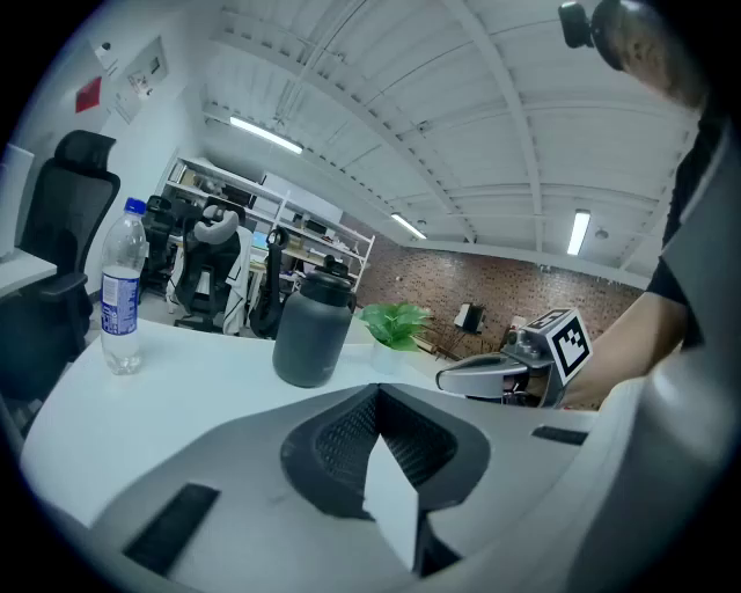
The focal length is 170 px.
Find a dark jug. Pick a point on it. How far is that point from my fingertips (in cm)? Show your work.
Where the fingertips would meet: pixel (384, 373), depth ≈ 11.0 cm
Dark jug: pixel (317, 314), depth ≈ 29.3 cm
Forward = object depth − fingertip depth = 29.3 − 11.0 = 18.3 cm
Right of the fingertips ≈ -10.3 cm
Down from the fingertips ≈ -1.6 cm
Straight-line distance = √(forward² + right² + down²) = √(18.3² + (-10.3)² + (-1.6)²) = 21.1 cm
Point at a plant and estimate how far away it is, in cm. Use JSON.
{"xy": [391, 324], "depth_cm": 48.4}
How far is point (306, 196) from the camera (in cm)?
378.2
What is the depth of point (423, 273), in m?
4.517
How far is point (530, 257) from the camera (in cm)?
279.7
